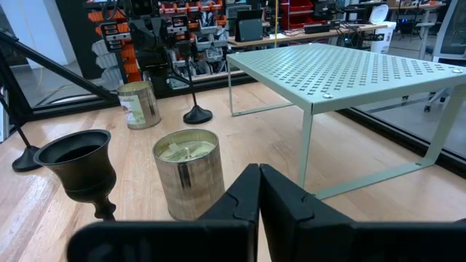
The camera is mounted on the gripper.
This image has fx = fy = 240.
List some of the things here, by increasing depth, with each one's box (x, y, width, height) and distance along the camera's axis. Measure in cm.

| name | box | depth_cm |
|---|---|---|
| dark metal goblet | [34, 130, 82, 91] | 10.7 |
| silver metal can | [153, 129, 72, 92] | 24.6 |
| black microphone stand | [0, 92, 41, 80] | 41.0 |
| tin can with label | [117, 82, 44, 48] | 48.7 |
| black microphone stand | [176, 40, 37, 84] | 52.5 |
| white bucket | [371, 21, 25, 33] | 301.8 |

